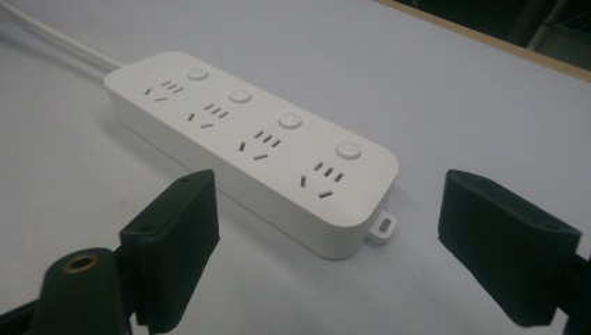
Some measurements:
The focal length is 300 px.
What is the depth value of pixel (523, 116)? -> Pixel (523, 116) lies at roughly 28.3 cm from the camera.
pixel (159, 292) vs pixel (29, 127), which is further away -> Of the two, pixel (159, 292) and pixel (29, 127), the farther is pixel (29, 127).
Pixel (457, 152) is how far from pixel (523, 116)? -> The distance from pixel (523, 116) to pixel (457, 152) is 10.6 cm.
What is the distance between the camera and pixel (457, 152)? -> The camera sees pixel (457, 152) at a depth of 23.7 cm.
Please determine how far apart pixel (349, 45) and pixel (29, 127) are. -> As the crow flies, pixel (349, 45) to pixel (29, 127) is 31.0 cm.
